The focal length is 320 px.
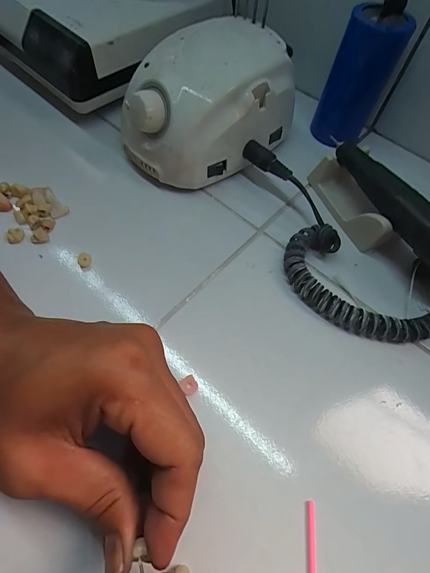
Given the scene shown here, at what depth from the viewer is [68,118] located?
30.3 centimetres

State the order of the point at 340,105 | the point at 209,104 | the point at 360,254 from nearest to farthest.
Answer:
1. the point at 209,104
2. the point at 360,254
3. the point at 340,105

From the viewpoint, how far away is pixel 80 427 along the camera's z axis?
13.7cm

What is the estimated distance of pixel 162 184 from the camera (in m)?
0.276

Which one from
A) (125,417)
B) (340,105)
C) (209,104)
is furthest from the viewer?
(340,105)

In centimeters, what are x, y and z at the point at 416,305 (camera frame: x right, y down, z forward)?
(15.5, 1.4, 24.6)

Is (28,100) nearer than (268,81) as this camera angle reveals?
No

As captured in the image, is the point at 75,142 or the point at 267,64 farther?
the point at 75,142

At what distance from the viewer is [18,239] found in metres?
0.242

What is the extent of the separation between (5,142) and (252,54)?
0.280 meters

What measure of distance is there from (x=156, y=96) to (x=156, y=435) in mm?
222

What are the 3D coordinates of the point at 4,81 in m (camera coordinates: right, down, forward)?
(-0.210, -0.204, 0.321)

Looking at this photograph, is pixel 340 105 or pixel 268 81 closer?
pixel 268 81

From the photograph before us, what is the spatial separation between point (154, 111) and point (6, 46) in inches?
6.89

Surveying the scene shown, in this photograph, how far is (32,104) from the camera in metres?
0.317

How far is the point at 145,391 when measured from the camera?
131 millimetres

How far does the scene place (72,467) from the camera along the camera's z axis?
0.455 ft

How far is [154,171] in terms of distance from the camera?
26.8 cm

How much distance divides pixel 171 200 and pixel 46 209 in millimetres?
103

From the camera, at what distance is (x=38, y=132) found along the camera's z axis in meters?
0.333

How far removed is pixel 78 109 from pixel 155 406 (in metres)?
0.275

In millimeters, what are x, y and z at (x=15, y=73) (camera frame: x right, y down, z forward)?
(-195, -209, 314)

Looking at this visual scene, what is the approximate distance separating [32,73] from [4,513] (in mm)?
338
